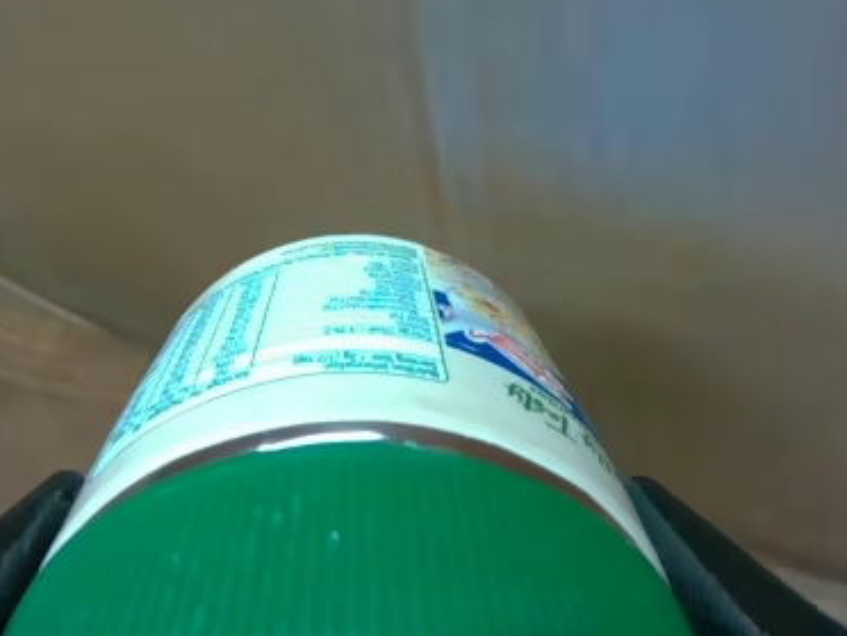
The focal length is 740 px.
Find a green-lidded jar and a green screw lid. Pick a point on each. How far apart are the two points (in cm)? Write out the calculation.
Green-lidded jar: pixel (351, 500), depth ≈ 6.0 cm
Green screw lid: pixel (342, 548), depth ≈ 5.7 cm
Gap across the image ≈ 0.3 cm
Depth gap = 6.0 − 5.7 = 0.3 cm
Distance = √(gap across the image² + depth gap²) = √(0.3² + 0.3²) = 0.4 cm
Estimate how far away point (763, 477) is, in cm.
21.5
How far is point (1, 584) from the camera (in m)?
0.065
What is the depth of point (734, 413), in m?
0.207
